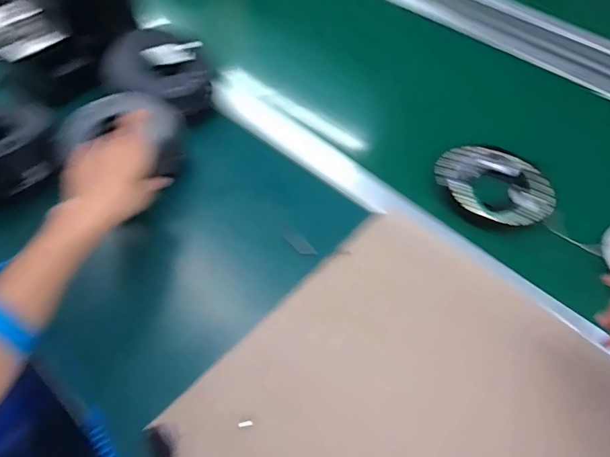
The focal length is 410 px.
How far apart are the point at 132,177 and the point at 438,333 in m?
0.375

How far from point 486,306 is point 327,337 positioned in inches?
7.47

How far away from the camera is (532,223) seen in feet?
1.532

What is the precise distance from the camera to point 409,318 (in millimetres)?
498

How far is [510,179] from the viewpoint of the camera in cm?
50.7

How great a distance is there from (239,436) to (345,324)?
17.6 centimetres

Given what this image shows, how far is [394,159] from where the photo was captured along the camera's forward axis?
3.200 ft

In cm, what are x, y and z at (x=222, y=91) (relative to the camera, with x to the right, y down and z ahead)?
(-11.7, -19.6, 59.4)

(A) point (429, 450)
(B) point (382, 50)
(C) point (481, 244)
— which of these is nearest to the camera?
(A) point (429, 450)

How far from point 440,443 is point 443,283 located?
0.175 meters

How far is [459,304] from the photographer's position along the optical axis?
0.478 metres

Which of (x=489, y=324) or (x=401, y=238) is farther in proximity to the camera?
(x=401, y=238)

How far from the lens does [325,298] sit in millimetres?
515

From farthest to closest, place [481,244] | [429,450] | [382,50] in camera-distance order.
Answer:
[382,50]
[481,244]
[429,450]

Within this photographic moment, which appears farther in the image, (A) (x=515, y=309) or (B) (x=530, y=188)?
(B) (x=530, y=188)

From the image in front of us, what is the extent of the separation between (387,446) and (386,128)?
704mm

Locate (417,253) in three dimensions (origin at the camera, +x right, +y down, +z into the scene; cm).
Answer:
(13.9, 3.0, 50.2)

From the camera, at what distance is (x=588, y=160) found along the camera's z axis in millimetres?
1063

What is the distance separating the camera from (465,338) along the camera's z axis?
468 millimetres

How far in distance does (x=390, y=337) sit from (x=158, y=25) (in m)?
0.521

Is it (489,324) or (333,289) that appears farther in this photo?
(333,289)

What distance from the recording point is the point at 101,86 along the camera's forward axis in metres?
0.577

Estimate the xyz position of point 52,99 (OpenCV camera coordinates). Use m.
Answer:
(-0.348, -0.179, 0.584)
